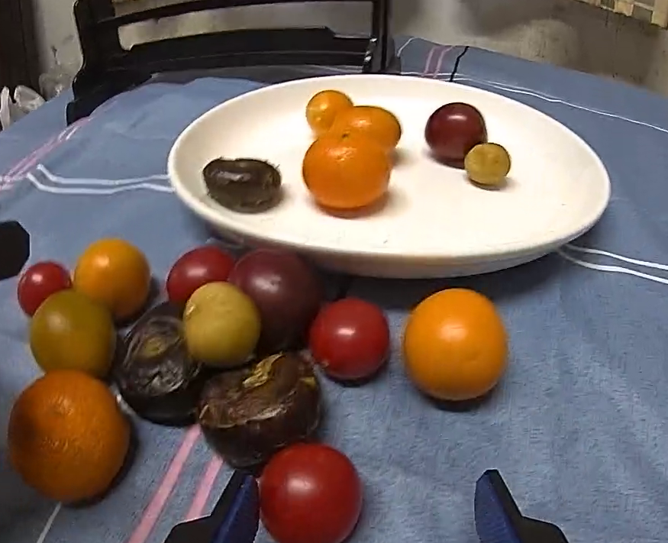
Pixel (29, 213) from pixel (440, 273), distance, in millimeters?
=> 291 mm
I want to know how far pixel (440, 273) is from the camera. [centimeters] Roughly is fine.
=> 18 cm
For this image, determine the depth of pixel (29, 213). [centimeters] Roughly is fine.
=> 29 cm
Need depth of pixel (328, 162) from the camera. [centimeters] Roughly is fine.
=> 22 cm
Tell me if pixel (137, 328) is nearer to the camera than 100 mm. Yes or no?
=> no
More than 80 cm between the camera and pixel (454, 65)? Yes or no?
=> no
